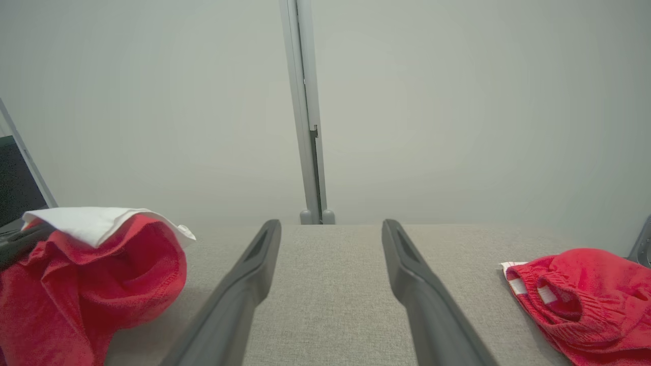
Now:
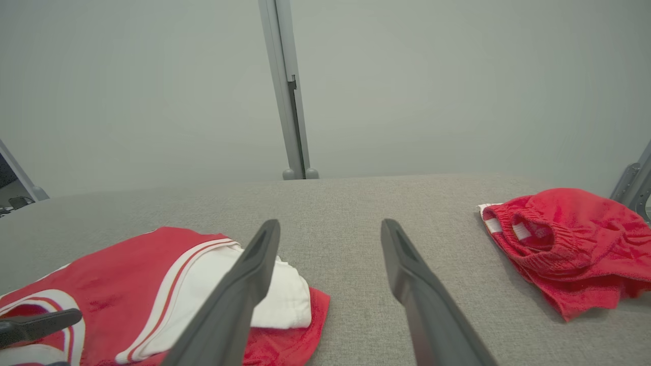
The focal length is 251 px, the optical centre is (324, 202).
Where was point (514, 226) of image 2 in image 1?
[540, 289]
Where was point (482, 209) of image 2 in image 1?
[505, 268]
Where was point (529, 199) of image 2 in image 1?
[552, 260]
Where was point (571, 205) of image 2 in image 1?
[596, 268]
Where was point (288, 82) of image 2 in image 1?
[310, 131]
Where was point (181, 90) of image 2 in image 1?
[210, 134]
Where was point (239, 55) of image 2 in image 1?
[266, 106]
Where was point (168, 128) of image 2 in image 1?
[194, 168]
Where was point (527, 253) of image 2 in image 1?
[554, 320]
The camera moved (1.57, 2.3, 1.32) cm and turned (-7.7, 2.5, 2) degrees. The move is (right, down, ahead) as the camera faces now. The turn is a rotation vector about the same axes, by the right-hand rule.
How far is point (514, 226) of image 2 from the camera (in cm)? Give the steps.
Same point in image 1: (540, 289)
Lens distortion: too large to triangulate
Estimated depth: about 26.4 cm
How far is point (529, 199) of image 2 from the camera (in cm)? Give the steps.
Same point in image 1: (552, 260)
Lens distortion: too large to triangulate
Estimated depth: about 29.0 cm
